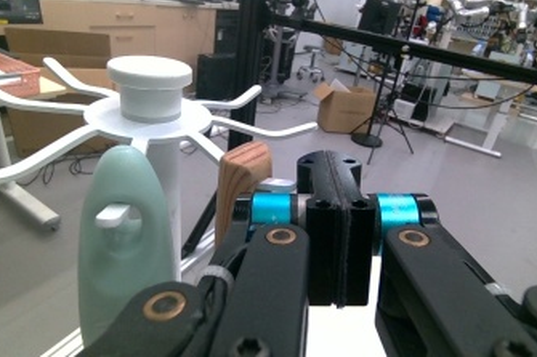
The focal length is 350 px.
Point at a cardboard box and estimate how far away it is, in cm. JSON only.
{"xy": [345, 112], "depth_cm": 302.6}
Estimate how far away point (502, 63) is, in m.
0.95
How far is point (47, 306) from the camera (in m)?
1.18
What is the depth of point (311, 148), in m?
2.73
